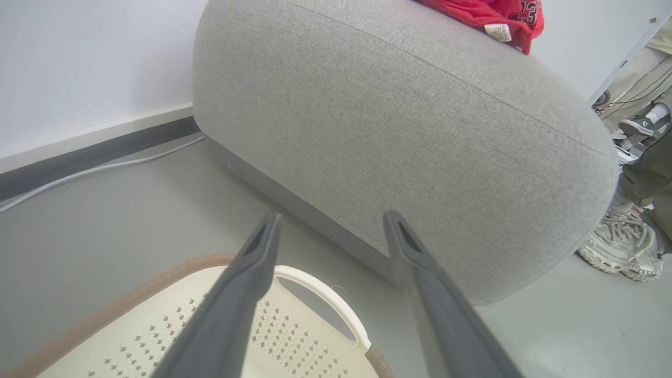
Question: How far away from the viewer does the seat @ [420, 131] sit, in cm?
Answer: 25.2 centimeters.

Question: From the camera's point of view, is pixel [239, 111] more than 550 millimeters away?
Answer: No.

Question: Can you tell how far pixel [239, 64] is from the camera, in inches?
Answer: 12.4 inches.

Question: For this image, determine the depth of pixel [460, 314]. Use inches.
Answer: 2.4 inches.

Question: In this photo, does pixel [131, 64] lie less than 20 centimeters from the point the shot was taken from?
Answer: No.

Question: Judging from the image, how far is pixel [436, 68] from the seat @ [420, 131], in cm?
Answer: 6.2 centimeters.

